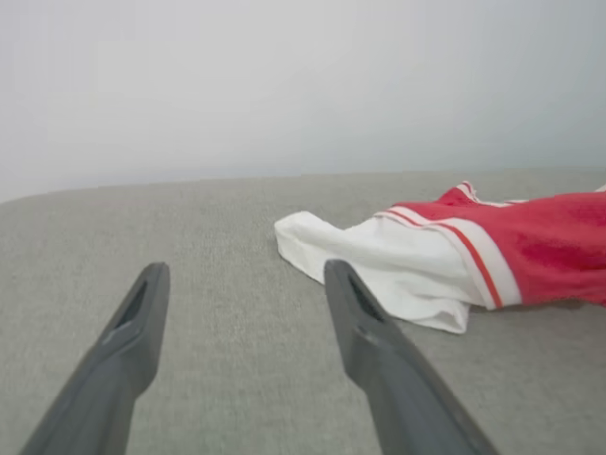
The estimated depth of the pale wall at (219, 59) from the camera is 0.459 metres.
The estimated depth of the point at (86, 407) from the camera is 0.062 metres.
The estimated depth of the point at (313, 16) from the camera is 0.452 metres.
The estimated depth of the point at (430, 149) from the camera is 0.591 metres.
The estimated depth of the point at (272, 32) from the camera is 0.453 metres.
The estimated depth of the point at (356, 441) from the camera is 0.198 metres.
